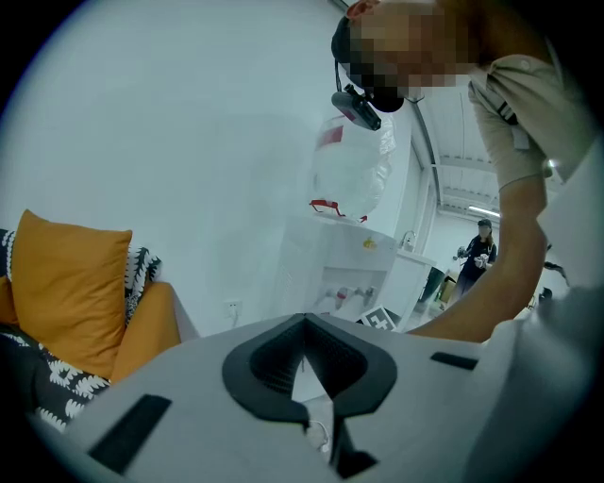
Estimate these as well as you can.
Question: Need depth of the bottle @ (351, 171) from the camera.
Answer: The bottle @ (351, 171) sits about 37.2 centimeters away.

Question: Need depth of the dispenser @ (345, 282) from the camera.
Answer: The dispenser @ (345, 282) sits about 37.3 centimeters away.

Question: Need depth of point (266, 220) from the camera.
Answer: Point (266, 220) sits about 56.3 centimeters away.

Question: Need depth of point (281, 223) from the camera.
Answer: Point (281, 223) sits about 60.7 centimeters away.

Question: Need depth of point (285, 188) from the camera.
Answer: Point (285, 188) sits about 57.6 centimeters away.

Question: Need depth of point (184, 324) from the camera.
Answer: Point (184, 324) sits about 44.3 centimeters away.

